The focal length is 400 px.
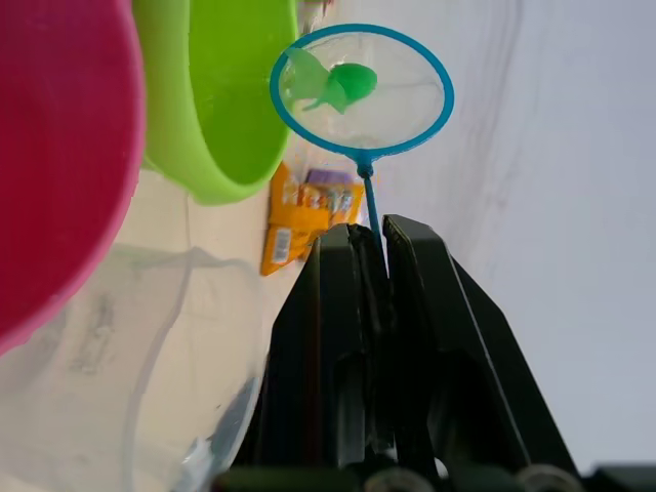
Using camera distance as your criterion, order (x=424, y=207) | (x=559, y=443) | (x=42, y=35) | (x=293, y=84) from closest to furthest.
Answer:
(x=559, y=443)
(x=42, y=35)
(x=293, y=84)
(x=424, y=207)

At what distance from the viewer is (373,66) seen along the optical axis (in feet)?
0.576

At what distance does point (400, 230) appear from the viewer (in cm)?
7.7

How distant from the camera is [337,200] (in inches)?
19.01

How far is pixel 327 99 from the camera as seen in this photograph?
167 millimetres

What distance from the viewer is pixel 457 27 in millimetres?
628

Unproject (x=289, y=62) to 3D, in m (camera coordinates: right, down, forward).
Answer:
(-0.016, -0.077, 0.171)

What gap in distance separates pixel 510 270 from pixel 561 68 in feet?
1.065

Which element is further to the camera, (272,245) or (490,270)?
(490,270)

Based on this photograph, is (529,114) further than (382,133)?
Yes

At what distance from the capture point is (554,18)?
578mm

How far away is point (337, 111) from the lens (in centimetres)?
16.5

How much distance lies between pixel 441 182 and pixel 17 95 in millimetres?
636

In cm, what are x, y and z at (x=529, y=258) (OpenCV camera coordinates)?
(34.3, 2.7, 68.0)

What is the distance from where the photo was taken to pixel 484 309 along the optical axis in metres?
0.063

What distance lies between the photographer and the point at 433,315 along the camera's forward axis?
6.1 centimetres

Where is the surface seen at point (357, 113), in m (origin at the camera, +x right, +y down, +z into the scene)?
(0.012, -0.053, 0.165)

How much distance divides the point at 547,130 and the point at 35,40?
668 mm

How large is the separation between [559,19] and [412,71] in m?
0.557

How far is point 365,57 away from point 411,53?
0.022m

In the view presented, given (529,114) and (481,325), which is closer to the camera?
(481,325)

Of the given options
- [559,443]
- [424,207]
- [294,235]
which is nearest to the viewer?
[559,443]

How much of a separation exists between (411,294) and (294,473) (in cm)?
3.1
